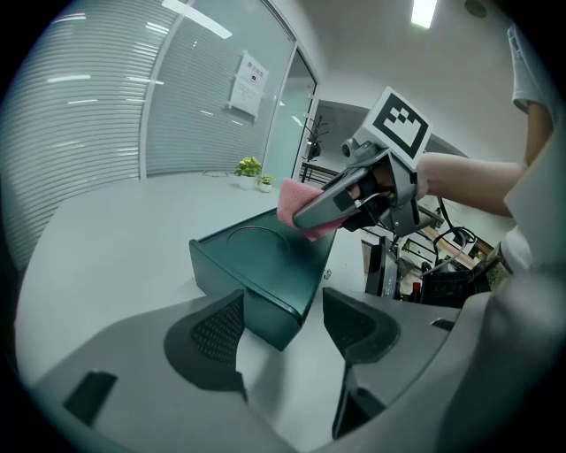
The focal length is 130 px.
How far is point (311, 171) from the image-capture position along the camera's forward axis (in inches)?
87.53

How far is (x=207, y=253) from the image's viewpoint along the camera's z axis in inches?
4.61

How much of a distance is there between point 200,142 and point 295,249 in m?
0.90

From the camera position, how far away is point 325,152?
280.6 cm

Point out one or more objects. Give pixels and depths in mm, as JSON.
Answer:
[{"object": "box", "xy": [256, 265], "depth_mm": 135}]

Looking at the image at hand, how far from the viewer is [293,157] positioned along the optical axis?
6.026 feet

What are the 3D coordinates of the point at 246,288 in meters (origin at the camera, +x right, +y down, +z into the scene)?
(-0.030, 0.052, 0.100)

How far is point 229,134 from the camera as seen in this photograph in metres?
0.81

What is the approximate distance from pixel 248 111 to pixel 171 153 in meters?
0.64

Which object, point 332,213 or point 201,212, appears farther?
point 201,212

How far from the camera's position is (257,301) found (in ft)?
0.32

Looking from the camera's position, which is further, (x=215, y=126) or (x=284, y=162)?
(x=284, y=162)

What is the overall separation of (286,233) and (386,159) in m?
0.16

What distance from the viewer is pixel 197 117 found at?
1.854 feet

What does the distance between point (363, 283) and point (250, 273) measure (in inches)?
8.93

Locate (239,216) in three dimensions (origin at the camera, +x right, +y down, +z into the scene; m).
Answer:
(-0.122, -0.024, 0.359)

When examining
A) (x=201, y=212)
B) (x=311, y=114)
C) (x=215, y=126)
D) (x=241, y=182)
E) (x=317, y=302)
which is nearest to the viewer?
(x=317, y=302)

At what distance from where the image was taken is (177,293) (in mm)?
135
